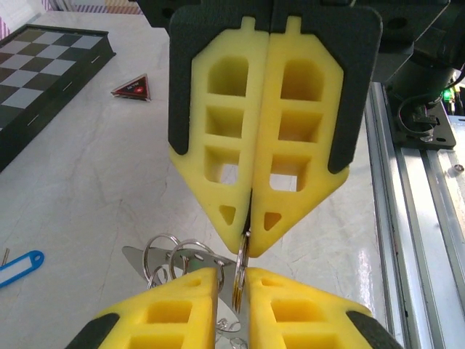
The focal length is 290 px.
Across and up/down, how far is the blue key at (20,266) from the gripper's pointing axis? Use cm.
You'd move 20.8 centimetres left and 13.3 centimetres down.

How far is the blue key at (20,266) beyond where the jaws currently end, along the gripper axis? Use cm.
Still 14.6 centimetres.

